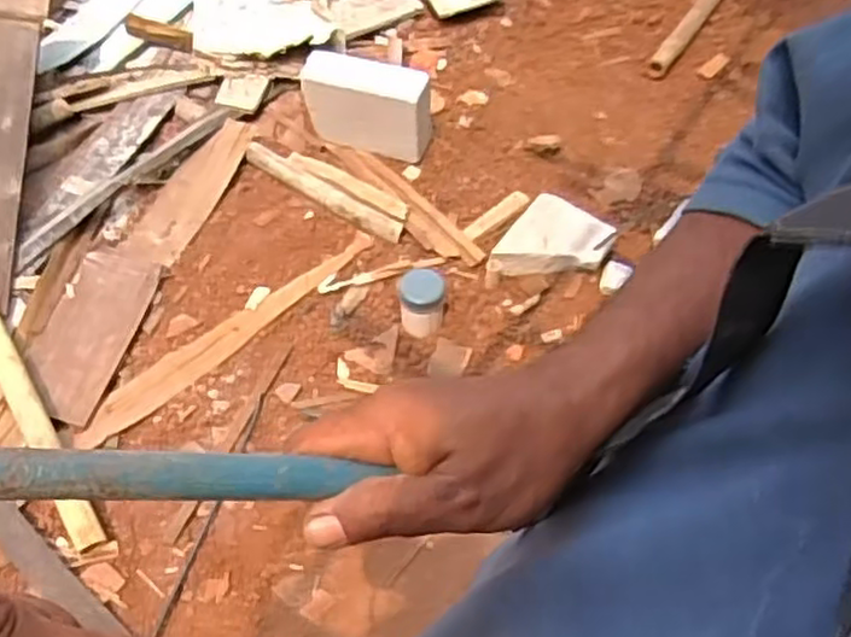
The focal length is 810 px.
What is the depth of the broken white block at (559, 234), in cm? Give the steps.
Opposite edges: (493, 246), (614, 246)
True span: about 26.1 cm
Span in pixels = 614 - 493 = 121 px
Distance = focal length * true span / span in pixels = 810 * 26.1 / 121 = 174.7 cm
